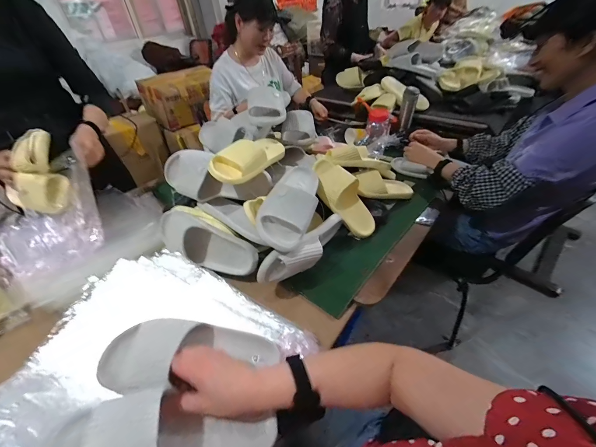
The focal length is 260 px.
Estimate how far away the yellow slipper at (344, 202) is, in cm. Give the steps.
Edge pixels: (315, 163), (374, 230)
Actual span parallel to the image plane ≈ 25.3 cm
Span in the image = sqrt((374 - 315)^2 + (230 - 163)^2) = 89 px
Distance = focal length * actual span / span in the image = 260 * 25.3 / 89 = 73.9 cm
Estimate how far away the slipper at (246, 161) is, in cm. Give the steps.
Edge pixels: (216, 179), (275, 139)
Actual span parallel to the image plane ≈ 18.7 cm
Span in the image = sqrt((275 - 216)^2 + (179 - 139)^2) = 71 px
Distance = focal length * actual span / span in the image = 260 * 18.7 / 71 = 68.5 cm
